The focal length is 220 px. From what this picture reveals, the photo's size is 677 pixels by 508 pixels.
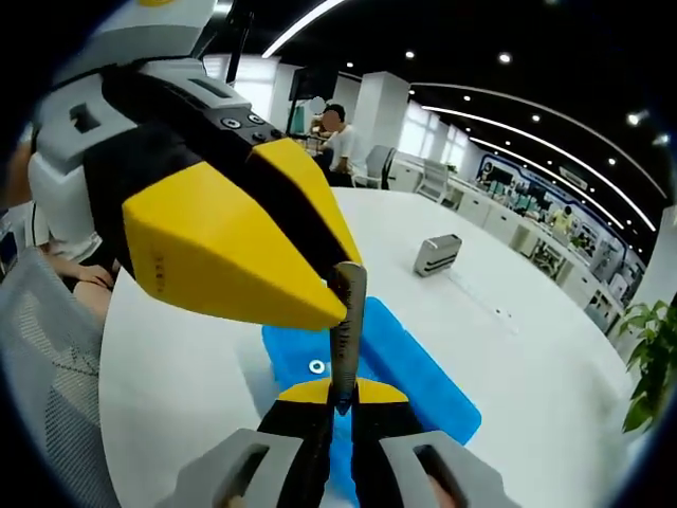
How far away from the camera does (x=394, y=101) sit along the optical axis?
114.74 inches

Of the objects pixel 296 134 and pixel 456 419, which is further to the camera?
pixel 296 134

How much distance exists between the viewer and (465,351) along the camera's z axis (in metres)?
0.26

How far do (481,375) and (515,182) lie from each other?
507.1cm

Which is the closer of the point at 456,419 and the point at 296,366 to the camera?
the point at 456,419

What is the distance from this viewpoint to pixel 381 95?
9.004 feet

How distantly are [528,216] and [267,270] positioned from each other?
4772 millimetres

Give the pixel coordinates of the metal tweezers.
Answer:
[349, 320]

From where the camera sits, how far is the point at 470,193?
2189 millimetres

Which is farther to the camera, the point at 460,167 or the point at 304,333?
the point at 460,167

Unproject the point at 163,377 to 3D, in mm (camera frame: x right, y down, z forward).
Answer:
(-172, 106, 145)

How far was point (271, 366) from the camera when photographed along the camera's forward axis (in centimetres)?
19.7

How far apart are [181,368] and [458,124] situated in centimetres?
653.7

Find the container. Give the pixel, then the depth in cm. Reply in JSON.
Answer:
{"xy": [424, 370], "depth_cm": 17.8}

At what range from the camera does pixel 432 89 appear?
3034 mm

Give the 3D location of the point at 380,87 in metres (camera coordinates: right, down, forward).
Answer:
(0.618, -2.869, 2.659)

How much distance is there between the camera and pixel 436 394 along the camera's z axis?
0.541ft

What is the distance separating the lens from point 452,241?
0.39 metres

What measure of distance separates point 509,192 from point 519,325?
4.81 meters
